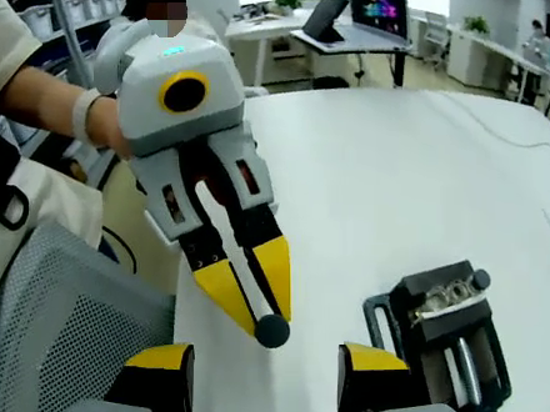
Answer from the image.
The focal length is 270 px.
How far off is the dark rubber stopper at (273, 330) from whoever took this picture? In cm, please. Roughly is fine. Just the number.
13

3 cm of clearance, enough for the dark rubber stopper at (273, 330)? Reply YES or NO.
YES

